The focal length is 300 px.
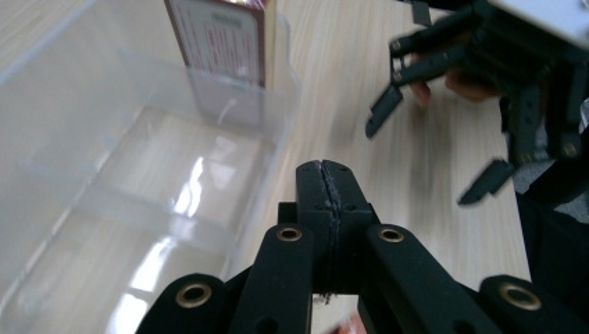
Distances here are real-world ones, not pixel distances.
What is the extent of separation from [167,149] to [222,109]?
0.058 meters

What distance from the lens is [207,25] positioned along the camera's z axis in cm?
17.0

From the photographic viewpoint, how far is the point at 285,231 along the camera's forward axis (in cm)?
7.3

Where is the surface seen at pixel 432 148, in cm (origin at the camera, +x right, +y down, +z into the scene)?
(12.8, -1.8, 27.9)

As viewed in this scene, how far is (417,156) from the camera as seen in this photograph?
0.273 m

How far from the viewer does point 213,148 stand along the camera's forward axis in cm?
25.5

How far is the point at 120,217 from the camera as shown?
0.700ft

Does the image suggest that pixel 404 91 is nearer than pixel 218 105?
No

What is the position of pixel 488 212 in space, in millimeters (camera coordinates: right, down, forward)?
(164, 38, 253)

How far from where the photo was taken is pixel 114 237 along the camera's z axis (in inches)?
8.24

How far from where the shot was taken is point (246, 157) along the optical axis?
253 millimetres

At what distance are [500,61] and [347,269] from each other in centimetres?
18.3

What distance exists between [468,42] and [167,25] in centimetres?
22.0

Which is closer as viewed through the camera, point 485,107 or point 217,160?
point 217,160

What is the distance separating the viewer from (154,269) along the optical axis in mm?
203

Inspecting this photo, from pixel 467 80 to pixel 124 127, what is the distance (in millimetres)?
277

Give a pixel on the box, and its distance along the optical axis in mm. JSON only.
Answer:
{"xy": [222, 42], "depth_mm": 178}
